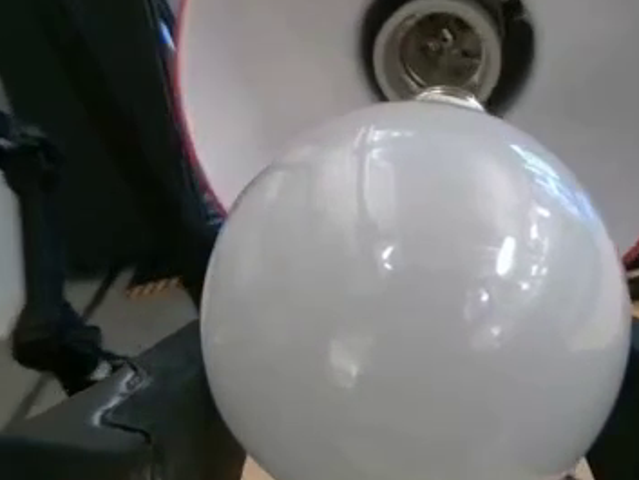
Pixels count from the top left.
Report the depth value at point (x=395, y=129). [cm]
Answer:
7.6 centimetres
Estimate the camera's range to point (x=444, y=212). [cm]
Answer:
7.0 centimetres
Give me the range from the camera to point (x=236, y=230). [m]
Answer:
0.079 metres
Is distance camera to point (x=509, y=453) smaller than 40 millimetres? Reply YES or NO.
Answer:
NO
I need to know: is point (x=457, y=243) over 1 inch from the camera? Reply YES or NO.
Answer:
YES
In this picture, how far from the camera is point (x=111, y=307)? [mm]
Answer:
2816 millimetres
